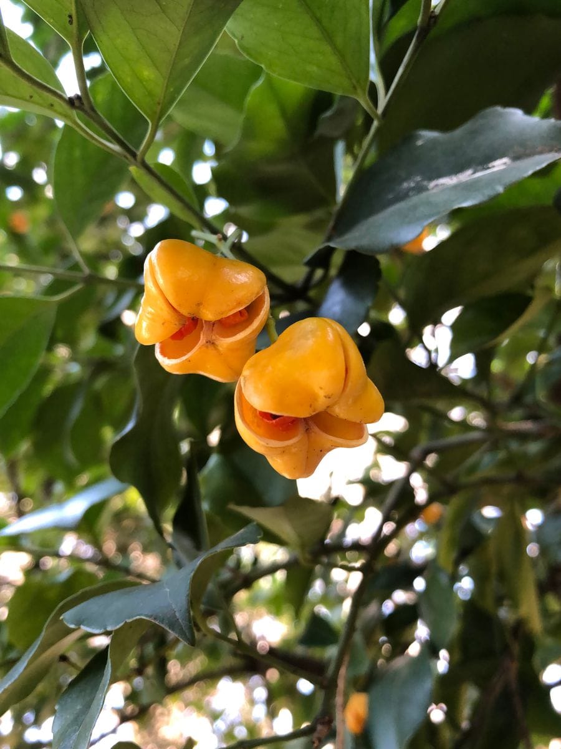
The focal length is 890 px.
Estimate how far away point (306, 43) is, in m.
0.11
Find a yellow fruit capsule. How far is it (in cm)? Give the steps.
Location: (306, 397)
Endpoints: (268, 461), (345, 331)
Size in pixels = sqrt((345 - 268)^2 + (461 - 331)^2) = 151 px
Physical size ≈ 1.6 cm
Depth = focal length * physical size / size in pixels = 890 * 1.6 / 151 = 9.4 cm
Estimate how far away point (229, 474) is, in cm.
12.9
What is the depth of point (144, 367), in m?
0.12
